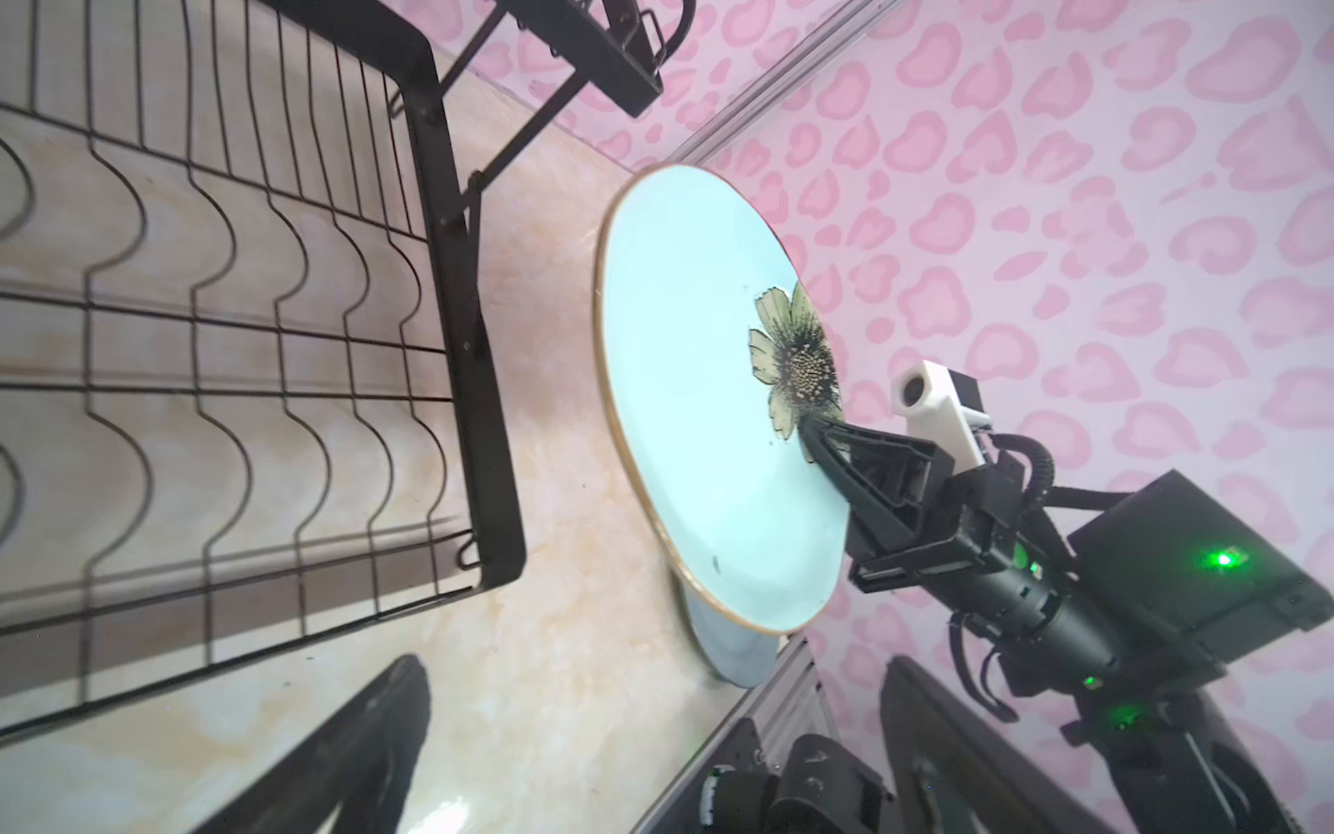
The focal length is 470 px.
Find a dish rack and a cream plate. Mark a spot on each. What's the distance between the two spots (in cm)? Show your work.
Dish rack: at (257, 473), depth ≈ 25.7 cm
Cream plate: at (715, 363), depth ≈ 22.4 cm
Difference across the image ≈ 25.4 cm
Depth difference = 25.7 - 22.4 = 3.3 cm
Total distance = sqrt(difference across the image^2 + depth difference^2) = sqrt(25.4^2 + 3.3^2) = 25.6 cm
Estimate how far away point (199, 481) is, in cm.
23.8
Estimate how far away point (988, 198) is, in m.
0.573
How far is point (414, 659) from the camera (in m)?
0.094
